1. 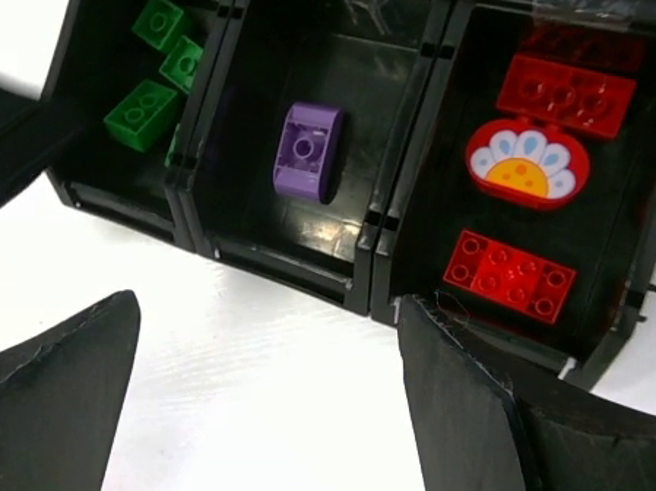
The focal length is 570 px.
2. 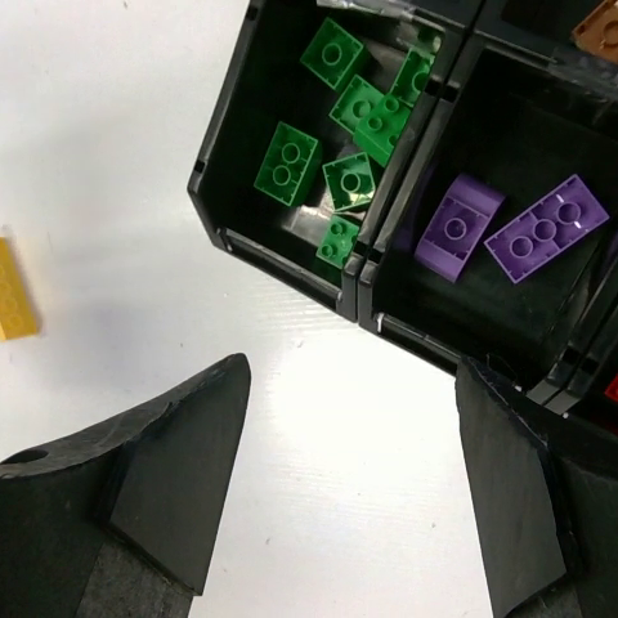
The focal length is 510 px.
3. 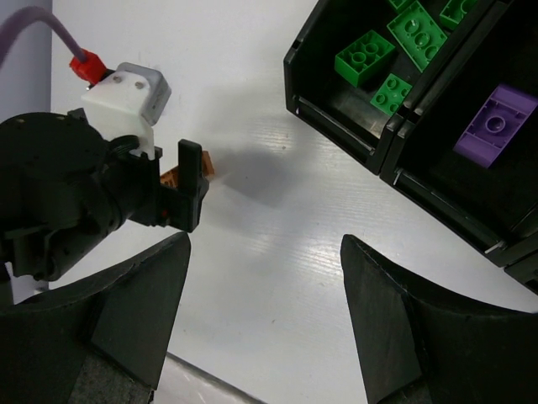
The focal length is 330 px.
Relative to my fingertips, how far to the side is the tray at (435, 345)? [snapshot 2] 4.5 cm to the right
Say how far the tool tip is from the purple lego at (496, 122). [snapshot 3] approximately 22.5 cm
